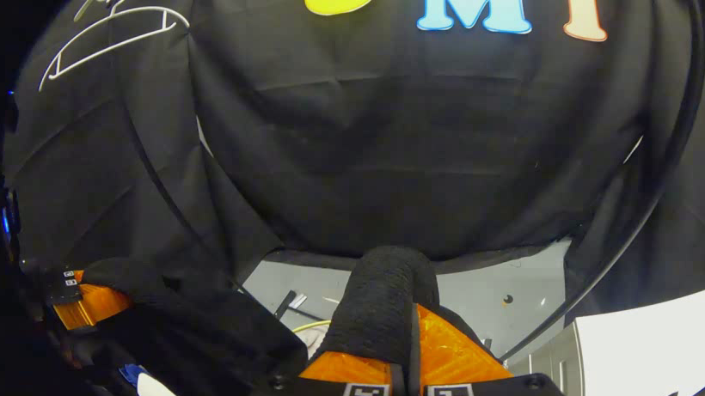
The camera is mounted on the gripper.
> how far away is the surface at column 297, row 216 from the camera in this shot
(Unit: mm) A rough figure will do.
1154 millimeters
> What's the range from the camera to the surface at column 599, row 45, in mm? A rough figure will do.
451 millimeters
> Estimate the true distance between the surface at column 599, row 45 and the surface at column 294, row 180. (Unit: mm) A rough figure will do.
1222 millimeters
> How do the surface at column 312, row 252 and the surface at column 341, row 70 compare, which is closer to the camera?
the surface at column 341, row 70
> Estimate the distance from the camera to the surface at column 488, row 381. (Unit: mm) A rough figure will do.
56 millimeters
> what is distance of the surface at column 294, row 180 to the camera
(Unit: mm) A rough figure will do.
1039 millimeters
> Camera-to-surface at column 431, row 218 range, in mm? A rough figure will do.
1004 millimeters
